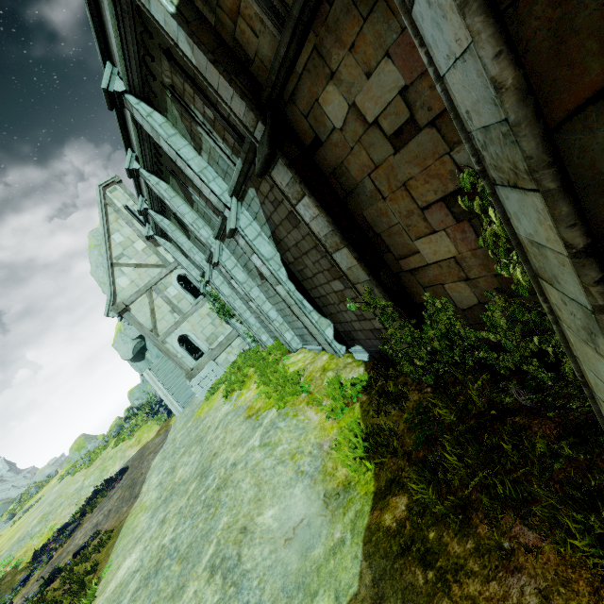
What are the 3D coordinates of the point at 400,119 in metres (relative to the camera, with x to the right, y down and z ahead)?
(1.24, -2.30, 3.81)

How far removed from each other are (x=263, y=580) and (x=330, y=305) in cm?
583

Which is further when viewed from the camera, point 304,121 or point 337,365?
point 337,365

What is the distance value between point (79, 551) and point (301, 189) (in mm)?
17533

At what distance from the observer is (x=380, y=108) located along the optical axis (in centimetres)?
390

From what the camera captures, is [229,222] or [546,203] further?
[229,222]

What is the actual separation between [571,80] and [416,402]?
209 inches

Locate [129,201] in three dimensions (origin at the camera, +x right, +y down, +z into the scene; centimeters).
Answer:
(-1048, -612, 1838)

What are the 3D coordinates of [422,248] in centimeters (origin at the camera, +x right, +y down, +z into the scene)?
(194, -86, 486)

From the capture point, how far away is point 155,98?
7711 mm

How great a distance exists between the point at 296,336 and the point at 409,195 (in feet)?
28.8

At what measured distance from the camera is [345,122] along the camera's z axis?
441 cm

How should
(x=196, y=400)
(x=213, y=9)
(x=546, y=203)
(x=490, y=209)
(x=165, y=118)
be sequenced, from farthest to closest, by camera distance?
1. (x=196, y=400)
2. (x=165, y=118)
3. (x=213, y=9)
4. (x=490, y=209)
5. (x=546, y=203)

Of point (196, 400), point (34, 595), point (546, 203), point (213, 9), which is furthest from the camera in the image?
point (196, 400)

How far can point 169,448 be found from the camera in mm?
15844

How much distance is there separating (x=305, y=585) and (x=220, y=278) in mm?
12862

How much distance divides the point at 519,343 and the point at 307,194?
3933 millimetres

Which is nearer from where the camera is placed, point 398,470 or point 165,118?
point 398,470

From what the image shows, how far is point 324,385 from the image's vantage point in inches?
307

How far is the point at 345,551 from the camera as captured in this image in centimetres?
437

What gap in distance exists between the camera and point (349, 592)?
390cm

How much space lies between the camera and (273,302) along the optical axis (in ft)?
39.1

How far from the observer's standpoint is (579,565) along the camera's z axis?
2.69 meters
